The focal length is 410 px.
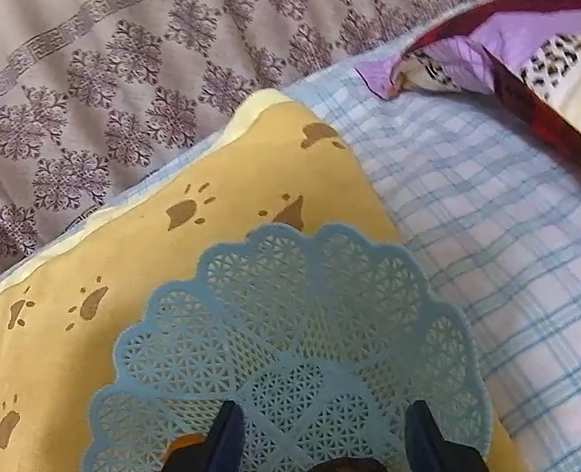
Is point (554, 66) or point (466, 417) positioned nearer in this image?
point (466, 417)

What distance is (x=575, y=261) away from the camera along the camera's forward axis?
204 millimetres

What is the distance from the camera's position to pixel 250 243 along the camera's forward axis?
0.23 m

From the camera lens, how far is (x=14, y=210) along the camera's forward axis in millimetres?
733

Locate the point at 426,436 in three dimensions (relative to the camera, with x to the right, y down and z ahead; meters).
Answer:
(0.033, 0.048, 0.087)

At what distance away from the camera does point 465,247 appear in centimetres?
25.0

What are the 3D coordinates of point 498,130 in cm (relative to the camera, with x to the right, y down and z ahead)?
(18.2, -10.2, 32.7)

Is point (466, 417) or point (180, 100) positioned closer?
point (466, 417)

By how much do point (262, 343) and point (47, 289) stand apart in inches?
13.57

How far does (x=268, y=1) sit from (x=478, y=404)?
81.6cm

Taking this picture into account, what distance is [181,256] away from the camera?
371 millimetres

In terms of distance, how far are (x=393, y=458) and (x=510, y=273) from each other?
130 millimetres

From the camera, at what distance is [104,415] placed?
0.678 feet

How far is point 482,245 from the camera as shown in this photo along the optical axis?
24.4 cm

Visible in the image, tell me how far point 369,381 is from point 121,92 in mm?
765

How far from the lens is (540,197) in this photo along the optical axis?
0.25m

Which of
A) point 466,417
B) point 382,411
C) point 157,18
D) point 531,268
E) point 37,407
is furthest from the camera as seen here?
point 157,18

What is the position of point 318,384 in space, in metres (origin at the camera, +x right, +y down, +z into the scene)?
(0.015, 0.081, 0.215)

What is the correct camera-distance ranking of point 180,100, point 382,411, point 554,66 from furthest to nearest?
point 180,100 → point 554,66 → point 382,411

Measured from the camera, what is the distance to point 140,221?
1.471ft

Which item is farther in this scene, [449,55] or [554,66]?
[449,55]

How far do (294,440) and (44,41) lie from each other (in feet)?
2.62

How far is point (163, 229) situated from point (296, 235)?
0.24 m
